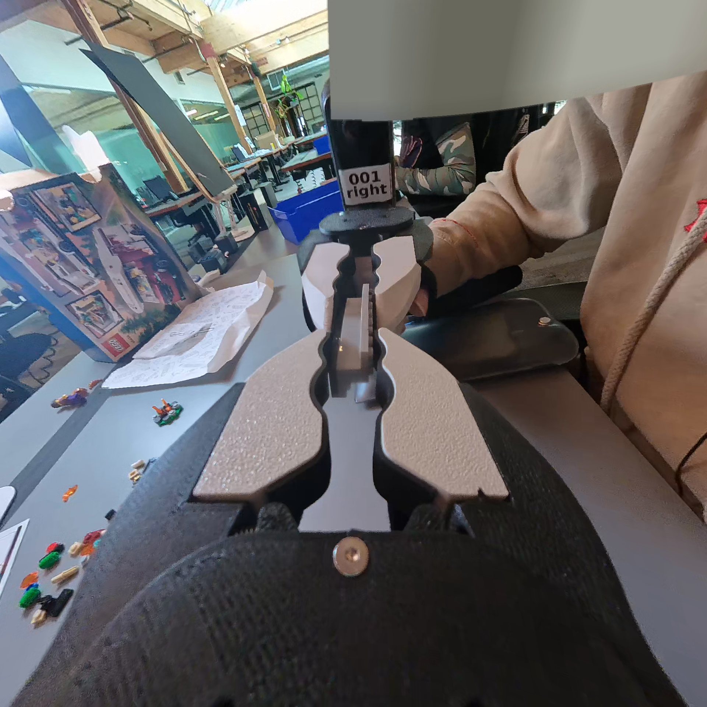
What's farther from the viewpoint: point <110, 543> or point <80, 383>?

Point <80, 383>

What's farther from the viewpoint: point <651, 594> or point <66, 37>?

Point <66, 37>

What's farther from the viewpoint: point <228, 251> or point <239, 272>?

Point <228, 251>

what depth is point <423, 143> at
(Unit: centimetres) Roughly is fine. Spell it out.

Ninety-two centimetres

